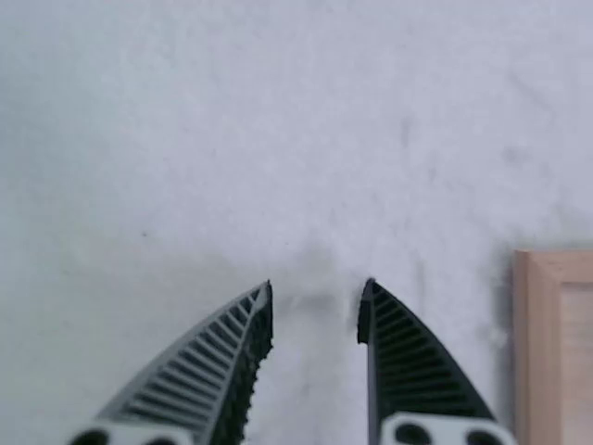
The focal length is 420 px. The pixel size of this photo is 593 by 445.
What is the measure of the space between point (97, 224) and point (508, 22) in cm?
14.6

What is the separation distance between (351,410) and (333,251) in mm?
51

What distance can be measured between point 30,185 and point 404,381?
13.1 cm

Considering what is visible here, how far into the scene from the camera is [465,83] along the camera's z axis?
0.13m

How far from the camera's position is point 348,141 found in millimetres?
134

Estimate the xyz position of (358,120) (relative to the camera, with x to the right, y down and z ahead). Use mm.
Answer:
(20, -33, 134)

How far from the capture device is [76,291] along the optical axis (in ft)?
0.46

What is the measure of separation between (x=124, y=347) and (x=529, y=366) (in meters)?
0.13

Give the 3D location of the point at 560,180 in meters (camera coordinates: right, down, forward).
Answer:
(0.082, -0.013, 0.131)

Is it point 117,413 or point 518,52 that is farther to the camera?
point 518,52

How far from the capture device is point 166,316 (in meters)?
0.14

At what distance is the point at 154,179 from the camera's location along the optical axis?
138 millimetres

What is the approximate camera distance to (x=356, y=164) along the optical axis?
0.440ft

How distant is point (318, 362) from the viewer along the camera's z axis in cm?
13.6

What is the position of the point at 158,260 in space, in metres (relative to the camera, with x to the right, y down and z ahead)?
(-0.045, 0.012, 0.138)

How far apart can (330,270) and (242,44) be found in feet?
0.26

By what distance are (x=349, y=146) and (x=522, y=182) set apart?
55 mm

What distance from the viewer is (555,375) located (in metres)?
0.12

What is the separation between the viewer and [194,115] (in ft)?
0.45

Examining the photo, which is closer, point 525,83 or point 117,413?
point 117,413
